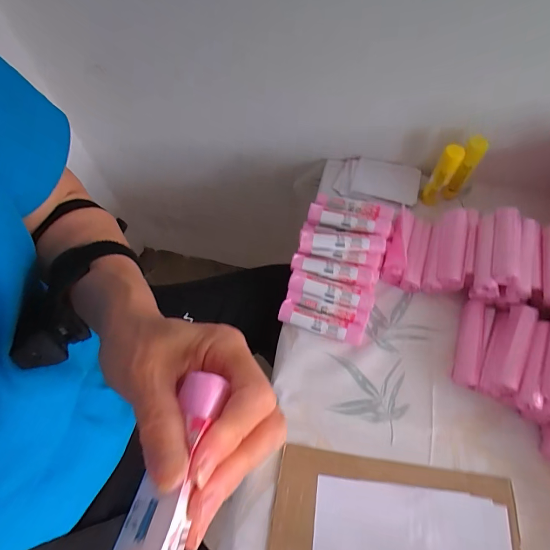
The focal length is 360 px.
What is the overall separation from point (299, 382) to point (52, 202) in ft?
1.148

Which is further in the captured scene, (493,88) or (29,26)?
(29,26)

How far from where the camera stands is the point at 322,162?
0.655 meters

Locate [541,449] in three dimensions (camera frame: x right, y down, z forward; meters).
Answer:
(0.318, 0.208, 0.433)

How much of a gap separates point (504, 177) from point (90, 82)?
809mm

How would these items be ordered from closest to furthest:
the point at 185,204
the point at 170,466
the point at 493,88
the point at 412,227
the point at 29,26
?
the point at 170,466 → the point at 493,88 → the point at 412,227 → the point at 29,26 → the point at 185,204

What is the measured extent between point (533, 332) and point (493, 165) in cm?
29.0

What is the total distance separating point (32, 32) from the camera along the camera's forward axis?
2.317 feet

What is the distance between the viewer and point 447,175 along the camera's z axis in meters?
0.553

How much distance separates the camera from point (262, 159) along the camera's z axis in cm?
71.1

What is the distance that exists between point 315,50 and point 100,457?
464 mm

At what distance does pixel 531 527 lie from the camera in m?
0.402

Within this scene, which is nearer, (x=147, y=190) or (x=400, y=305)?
(x=400, y=305)

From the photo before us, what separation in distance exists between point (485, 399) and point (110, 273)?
0.467m

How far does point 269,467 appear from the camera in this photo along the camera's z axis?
441 mm

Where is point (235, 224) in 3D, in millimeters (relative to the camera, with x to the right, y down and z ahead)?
(-101, -127, 924)

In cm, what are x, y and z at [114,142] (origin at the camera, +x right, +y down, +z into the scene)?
(-37.8, -31.2, 85.2)

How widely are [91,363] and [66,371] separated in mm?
28

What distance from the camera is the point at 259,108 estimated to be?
1.872 ft

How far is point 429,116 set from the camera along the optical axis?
51.6 cm

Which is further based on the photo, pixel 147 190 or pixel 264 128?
pixel 147 190

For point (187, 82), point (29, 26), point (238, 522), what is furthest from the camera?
point (29, 26)

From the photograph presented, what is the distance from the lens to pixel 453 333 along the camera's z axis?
50.5 cm
